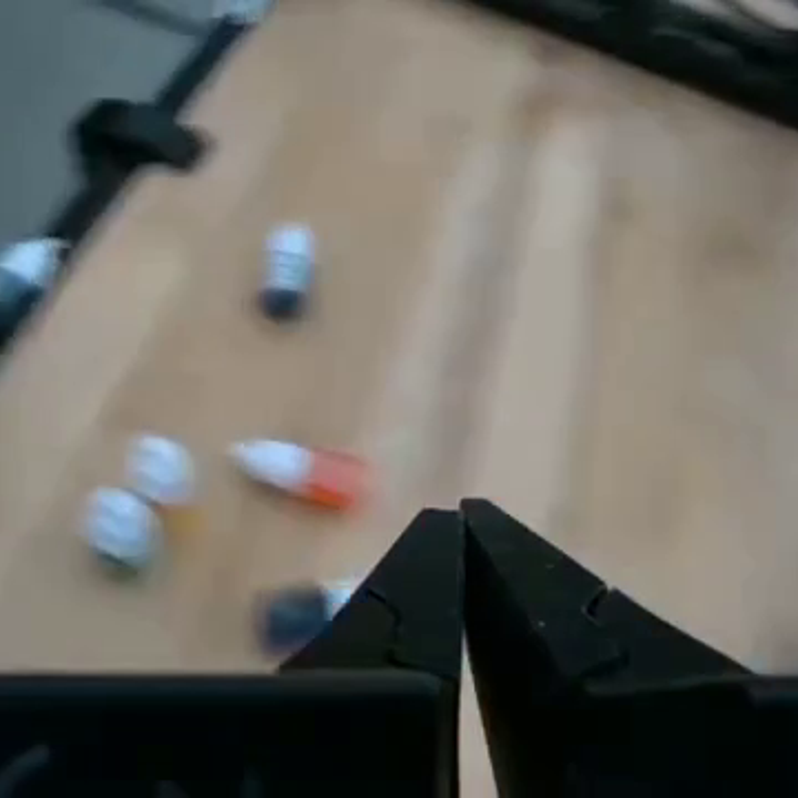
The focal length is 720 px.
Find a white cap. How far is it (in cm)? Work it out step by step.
Location: (160, 462)
Edges: (161, 437), (161, 502)
Size in pixels = 502 - 437 = 65 px
True size: about 2.1 cm
Depth = focal length * true size / size in pixels = 720 * 2.1 / 65 = 23.3 cm
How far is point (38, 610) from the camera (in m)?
0.229
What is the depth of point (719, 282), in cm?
38.6
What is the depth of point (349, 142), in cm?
37.9
